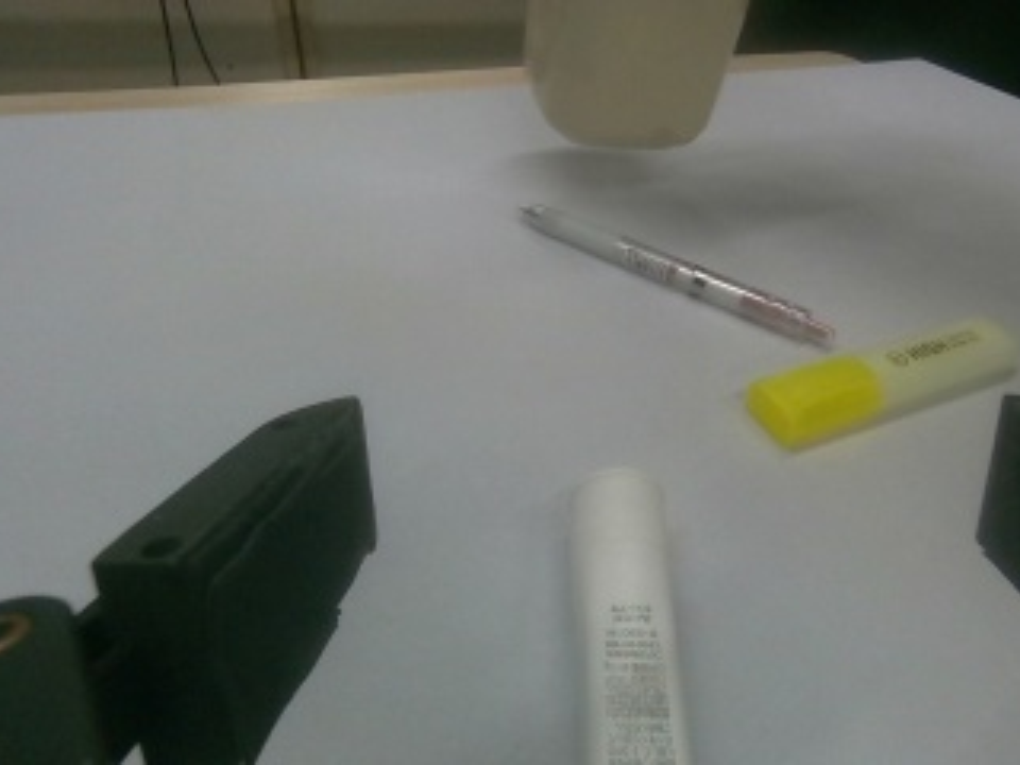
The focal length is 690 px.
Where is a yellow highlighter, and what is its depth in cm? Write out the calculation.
Location: (846, 390)
Edges: (874, 347), (894, 414)
Apparent size = √((894 − 874)² + (414 − 347)²) = 70 px
Real size ≈ 2.5 cm
Distance from the camera = focal length × real size / apparent size = 690 × 2.5 / 70 = 24.6 cm
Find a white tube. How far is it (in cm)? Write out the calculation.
Location: (626, 613)
Edges: (579, 620), (672, 615)
Apparent size = √((672 − 579)² + (620 − 615)²) = 93 px
Real size ≈ 1.9 cm
Distance from the camera = focal length × real size / apparent size = 690 × 1.9 / 93 = 14.1 cm
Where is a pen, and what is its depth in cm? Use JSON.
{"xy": [651, 262], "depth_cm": 28.7}
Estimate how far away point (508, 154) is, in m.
0.371
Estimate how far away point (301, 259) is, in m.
0.271
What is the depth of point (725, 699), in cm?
15.7
